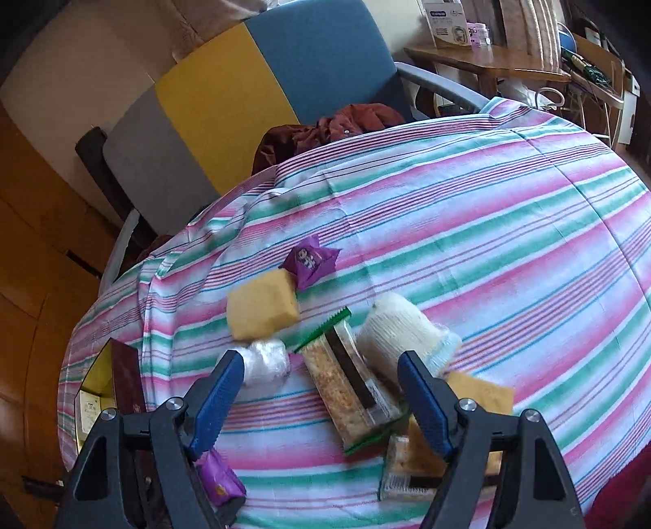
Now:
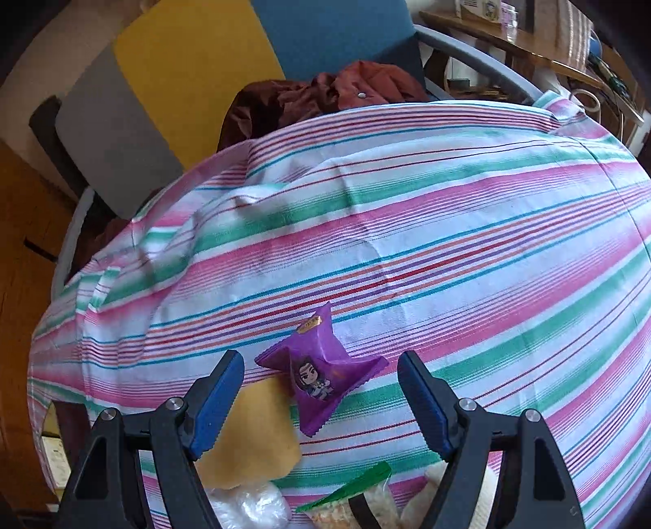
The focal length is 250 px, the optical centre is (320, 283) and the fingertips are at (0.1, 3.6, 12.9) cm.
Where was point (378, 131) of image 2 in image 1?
[350, 153]
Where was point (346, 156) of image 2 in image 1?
[331, 167]
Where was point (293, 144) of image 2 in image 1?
[301, 165]
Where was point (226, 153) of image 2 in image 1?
[260, 174]
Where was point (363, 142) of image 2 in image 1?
[343, 160]
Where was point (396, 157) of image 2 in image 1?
[361, 164]
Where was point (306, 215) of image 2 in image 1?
[308, 200]
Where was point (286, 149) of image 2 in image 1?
[296, 169]
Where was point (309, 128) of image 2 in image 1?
[310, 155]
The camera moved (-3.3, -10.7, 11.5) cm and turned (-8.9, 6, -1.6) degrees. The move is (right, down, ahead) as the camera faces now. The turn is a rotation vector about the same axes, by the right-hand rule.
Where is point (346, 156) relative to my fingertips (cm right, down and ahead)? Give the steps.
Same point in image 1: (331, 167)
Lens distortion: too large to triangulate
Depth by eye ≈ 17.3 cm
Right of the camera ≈ 2.0 cm
Down from the camera ≈ -9.8 cm
From the fingertips = (right, down, depth) - fingertips = (2.0, -9.8, 17.3) - (0.1, 3.6, 12.9) = (1.9, -13.4, 4.4) cm
Between the fingers? no
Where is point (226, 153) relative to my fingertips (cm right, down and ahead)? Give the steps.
Same point in image 1: (260, 174)
Lens distortion: large, but it has little effect on this depth
Without the rotation = (260, 174) rotated by (8.9, -6, 1.6) degrees = (229, 117)
Disparity in y = 117 - 153 = -36 px
Pixels from centre = 117 - 283 = -166 px
Depth = (focal length * move down - pixels from centre * move ahead) / disparity = (250 * (-10.7) - (-166) * 11.5) / (-36) = (-2675 - (-1909)) / (-36) = -766 / (-36) = 21.3 cm
Right of the camera ≈ -9.4 cm
Down from the camera ≈ -13.0 cm
From the fingertips = (right, down, depth) - fingertips = (-9.4, -13.0, 21.3) - (0.1, 3.6, 12.9) = (-9.5, -16.6, 8.4) cm
Between the fingers? no
